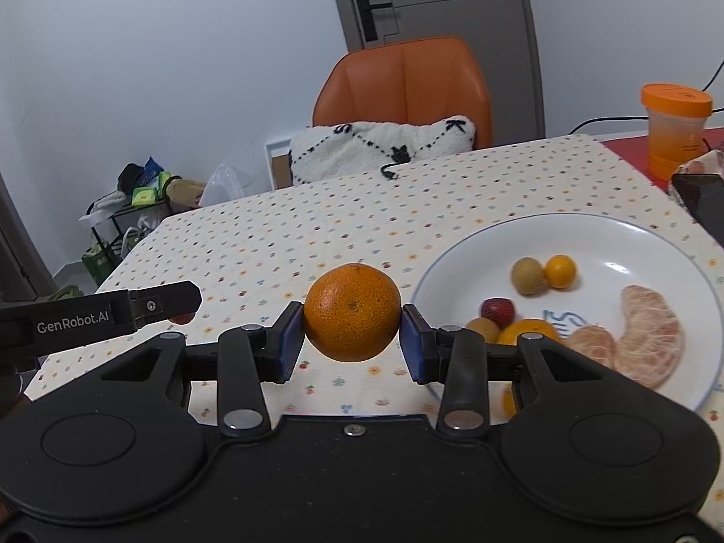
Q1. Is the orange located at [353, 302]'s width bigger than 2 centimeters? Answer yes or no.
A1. yes

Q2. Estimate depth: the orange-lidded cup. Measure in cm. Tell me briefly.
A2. From the viewpoint of this photo, the orange-lidded cup is 33.2 centimeters away.

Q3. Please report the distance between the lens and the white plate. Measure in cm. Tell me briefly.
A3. The camera is separated from the white plate by 24.0 centimeters.

